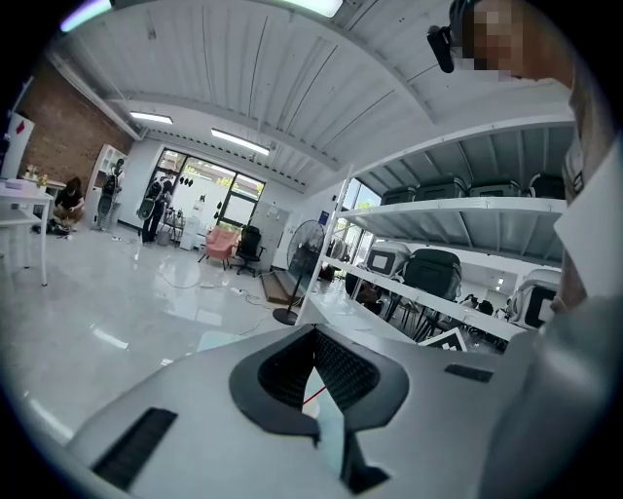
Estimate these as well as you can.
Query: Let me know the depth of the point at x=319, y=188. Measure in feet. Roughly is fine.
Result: 12 ft
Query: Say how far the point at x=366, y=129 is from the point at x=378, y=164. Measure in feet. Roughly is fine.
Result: 4 ft
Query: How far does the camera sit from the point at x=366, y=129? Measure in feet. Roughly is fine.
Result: 5 ft
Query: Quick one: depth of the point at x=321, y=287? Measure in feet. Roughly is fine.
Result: 13 ft
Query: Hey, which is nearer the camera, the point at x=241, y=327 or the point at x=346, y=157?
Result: the point at x=241, y=327
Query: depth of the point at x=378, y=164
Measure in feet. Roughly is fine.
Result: 3 ft
